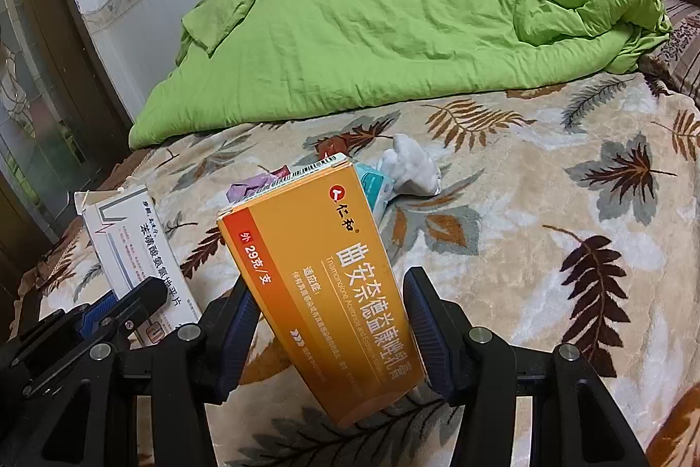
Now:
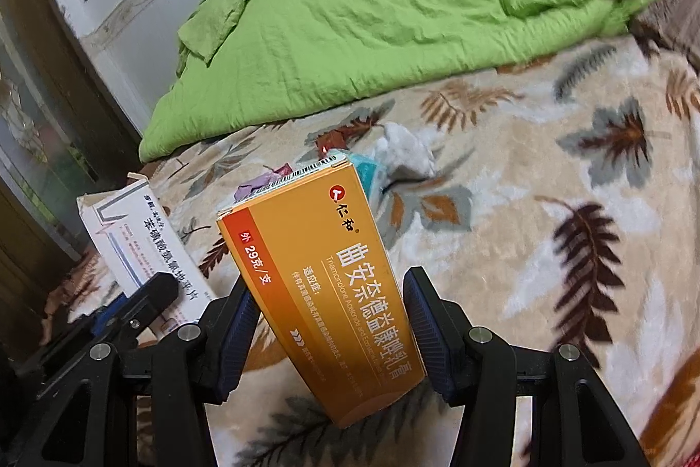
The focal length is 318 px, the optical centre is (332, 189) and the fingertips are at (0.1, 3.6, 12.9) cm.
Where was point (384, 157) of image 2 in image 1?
[392, 169]
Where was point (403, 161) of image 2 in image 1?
[412, 176]
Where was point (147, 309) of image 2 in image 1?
[141, 312]
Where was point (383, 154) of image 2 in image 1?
[391, 167]
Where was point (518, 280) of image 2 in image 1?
[526, 310]
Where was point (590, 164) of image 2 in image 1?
[598, 196]
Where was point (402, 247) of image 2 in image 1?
[404, 265]
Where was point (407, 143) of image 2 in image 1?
[417, 158]
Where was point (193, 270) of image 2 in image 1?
[175, 270]
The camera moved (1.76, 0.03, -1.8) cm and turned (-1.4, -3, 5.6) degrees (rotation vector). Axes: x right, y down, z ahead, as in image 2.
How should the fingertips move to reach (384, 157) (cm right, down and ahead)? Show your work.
In image 1: (392, 169)
Lens distortion: small
Without the rotation = (392, 169) rotated by (1.4, 3, -5.6) degrees = (407, 154)
Shift in x = 407 - 384 = 23 px
Pixels from centre = 407 - 332 = 75 px
Depth = (focal length · move right - pixels from centre · move ahead) / shift = (318 · 1.76 - 75 · (-1.8)) / 23 = (559.68 - (-135)) / 23 = 694.68 / 23 = 30.2 cm
Right of the camera = (x - centre x) · depth / focal length = (384 - 332) · 30.2 / 318 = 4.9 cm
Down from the camera = (y - centre y) · depth / focal length = (157 - 189) · 30.2 / 318 = -3.0 cm
From the fingertips = (right, down, depth) - fingertips = (4.9, -3.0, 30.2) - (0.1, 3.6, 12.9) = (4.8, -6.6, 17.3) cm
Is that point where the fingertips would close? no
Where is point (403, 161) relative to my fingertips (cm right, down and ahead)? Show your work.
In image 1: (412, 176)
Lens distortion: small
Without the rotation = (412, 176) rotated by (1.4, 3, -5.6) degrees = (428, 159)
Shift in x = 428 - 403 = 25 px
Pixels from centre = 428 - 332 = 96 px
Depth = (focal length · move right - pixels from centre · move ahead) / shift = (318 · 1.76 - 96 · (-1.8)) / 25 = (559.68 - (-172.8)) / 25 = 732.48 / 25 = 29.3 cm
Right of the camera ≈ 6.7 cm
Down from the camera ≈ -2.7 cm
From the fingertips = (right, down, depth) - fingertips = (6.7, -2.7, 29.3) - (0.1, 3.6, 12.9) = (6.6, -6.3, 16.4) cm
Is that point where the fingertips would close? no
